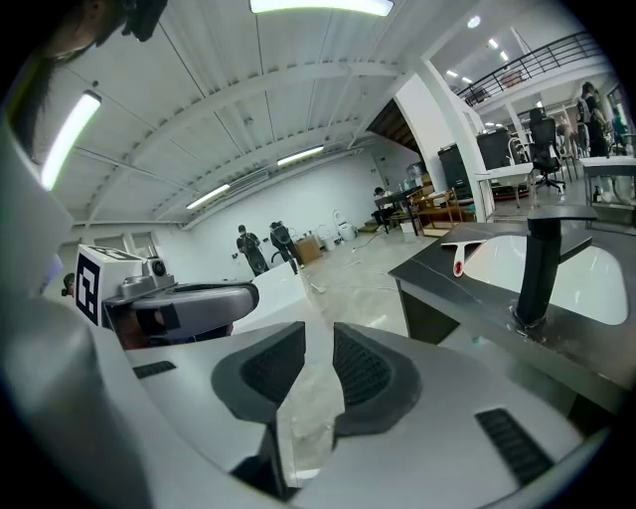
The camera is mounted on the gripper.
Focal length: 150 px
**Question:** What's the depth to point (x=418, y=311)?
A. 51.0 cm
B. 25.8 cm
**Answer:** A.

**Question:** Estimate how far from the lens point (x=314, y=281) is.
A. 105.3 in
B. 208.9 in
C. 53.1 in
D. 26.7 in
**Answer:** A.

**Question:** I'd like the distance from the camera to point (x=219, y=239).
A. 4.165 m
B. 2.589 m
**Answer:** A.

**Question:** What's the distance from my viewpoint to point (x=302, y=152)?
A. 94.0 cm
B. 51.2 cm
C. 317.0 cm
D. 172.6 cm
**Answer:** C.

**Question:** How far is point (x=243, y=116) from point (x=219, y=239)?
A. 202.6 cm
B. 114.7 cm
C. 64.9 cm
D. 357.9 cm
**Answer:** D.

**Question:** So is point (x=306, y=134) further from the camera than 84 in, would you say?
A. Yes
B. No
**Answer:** A.

